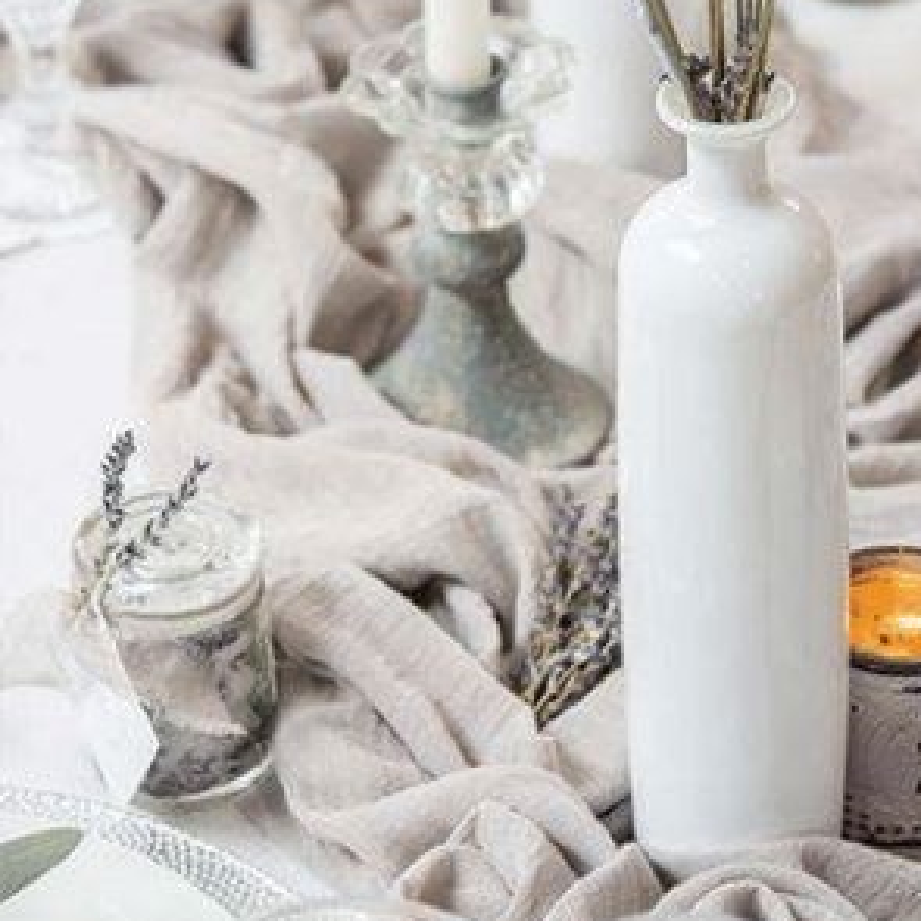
The small white vase at [732, 504] or the glass candlestick holder at [476, 248], which one's closer? the small white vase
Nearer to camera: the amber glowing candle at [916, 697], or the surface at [151, 363]? the amber glowing candle at [916, 697]
Tell me the distance between the amber glowing candle at [916, 697] and the glass candlestick holder at [476, 248]. Report lengths in feet. around 0.9 ft
Where along the depth axis is the surface at [344, 547], counting from the camera, in feet? around 5.5 ft
